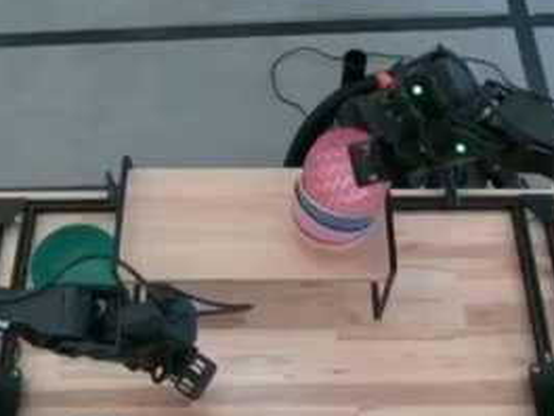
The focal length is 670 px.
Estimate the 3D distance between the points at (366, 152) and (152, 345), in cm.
34.6
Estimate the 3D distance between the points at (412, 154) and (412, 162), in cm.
1.3
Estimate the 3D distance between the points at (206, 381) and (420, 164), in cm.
38.3
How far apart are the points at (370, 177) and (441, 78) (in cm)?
14.2
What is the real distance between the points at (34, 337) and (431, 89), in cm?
51.4
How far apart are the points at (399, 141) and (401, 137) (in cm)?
0.6
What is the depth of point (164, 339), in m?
0.757
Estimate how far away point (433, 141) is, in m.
0.800
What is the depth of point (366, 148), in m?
0.815
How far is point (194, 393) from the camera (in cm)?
84.9
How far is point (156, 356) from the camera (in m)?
0.856
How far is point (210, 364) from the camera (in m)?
0.850
